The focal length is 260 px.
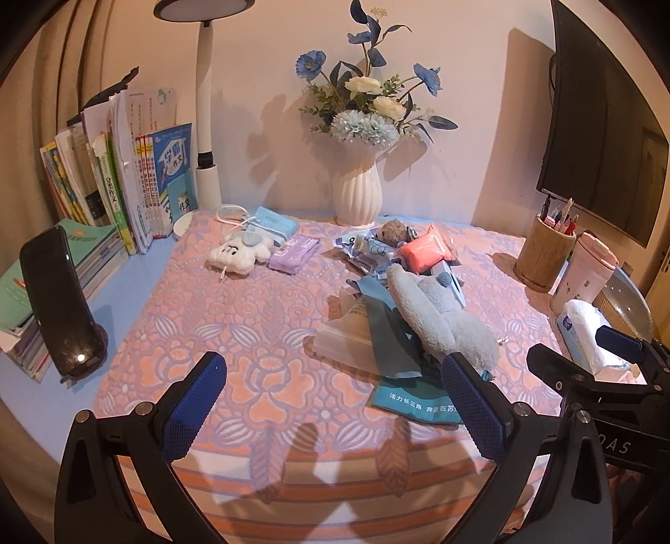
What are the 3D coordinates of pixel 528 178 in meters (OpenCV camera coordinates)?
(0.508, -0.262, 0.484)

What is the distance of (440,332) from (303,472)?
5.94 inches

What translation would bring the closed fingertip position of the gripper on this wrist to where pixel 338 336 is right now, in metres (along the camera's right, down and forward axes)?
(0.007, 0.018, 0.104)

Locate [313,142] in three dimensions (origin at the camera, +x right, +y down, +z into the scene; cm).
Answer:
(-3.8, -27.8, 47.1)

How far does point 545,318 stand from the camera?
0.299 m

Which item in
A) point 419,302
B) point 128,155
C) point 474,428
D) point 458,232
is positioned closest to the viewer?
point 474,428

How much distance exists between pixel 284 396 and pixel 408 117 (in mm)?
493

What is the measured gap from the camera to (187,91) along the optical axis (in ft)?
1.223

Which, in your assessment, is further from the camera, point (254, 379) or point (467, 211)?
point (467, 211)

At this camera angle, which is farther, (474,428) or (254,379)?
(254,379)

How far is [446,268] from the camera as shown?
297 millimetres

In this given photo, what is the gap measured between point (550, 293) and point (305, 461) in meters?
0.488

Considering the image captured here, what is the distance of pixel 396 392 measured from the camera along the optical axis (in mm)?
211

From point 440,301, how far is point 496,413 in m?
0.165

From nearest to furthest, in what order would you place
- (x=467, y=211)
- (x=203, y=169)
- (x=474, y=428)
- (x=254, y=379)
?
(x=474, y=428)
(x=254, y=379)
(x=203, y=169)
(x=467, y=211)

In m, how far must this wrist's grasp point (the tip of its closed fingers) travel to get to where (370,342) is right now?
0.102

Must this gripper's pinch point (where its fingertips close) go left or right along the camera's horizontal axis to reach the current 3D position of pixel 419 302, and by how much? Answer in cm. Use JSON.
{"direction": "right", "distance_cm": 6.6}

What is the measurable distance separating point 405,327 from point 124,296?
389 millimetres

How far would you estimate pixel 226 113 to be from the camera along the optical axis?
0.419 m

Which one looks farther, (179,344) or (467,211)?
(467,211)

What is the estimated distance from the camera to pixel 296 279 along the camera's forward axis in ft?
1.121

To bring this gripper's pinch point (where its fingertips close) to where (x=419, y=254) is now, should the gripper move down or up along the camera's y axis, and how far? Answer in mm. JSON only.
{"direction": "up", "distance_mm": 64}

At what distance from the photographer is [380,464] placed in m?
0.163

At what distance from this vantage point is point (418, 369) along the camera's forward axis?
0.214m

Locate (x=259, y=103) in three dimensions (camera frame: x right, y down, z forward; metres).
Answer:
(-0.144, -0.352, 0.413)

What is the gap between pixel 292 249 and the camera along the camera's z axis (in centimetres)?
36.3

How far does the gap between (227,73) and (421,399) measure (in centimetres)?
62.0
